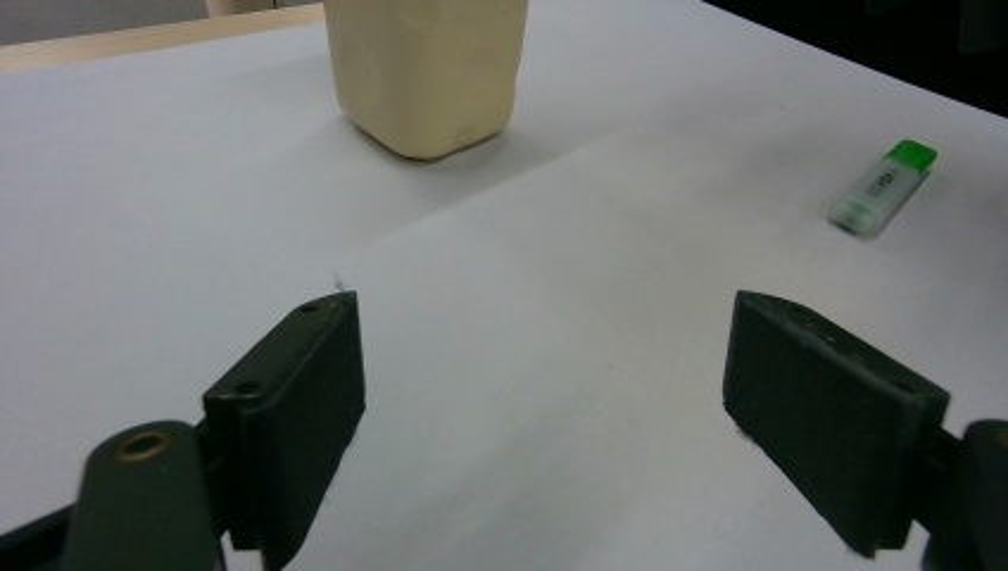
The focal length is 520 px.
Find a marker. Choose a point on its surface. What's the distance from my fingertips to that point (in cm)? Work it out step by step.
Where the fingertips would meet: pixel (547, 320), depth ≈ 11.4 cm
Marker: pixel (880, 193), depth ≈ 28.8 cm
Ahead = object depth - fingertip depth = 28.8 - 11.4 = 17.4 cm
Right of the fingertips ≈ 20.3 cm
Down from the fingertips ≈ -5.9 cm
Straight-line distance = √(ahead² + right² + down²) = √(17.4² + 20.3² + (-5.9)²) = 27.4 cm
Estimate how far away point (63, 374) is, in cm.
17.4
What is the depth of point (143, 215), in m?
0.232
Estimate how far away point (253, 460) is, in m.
0.064
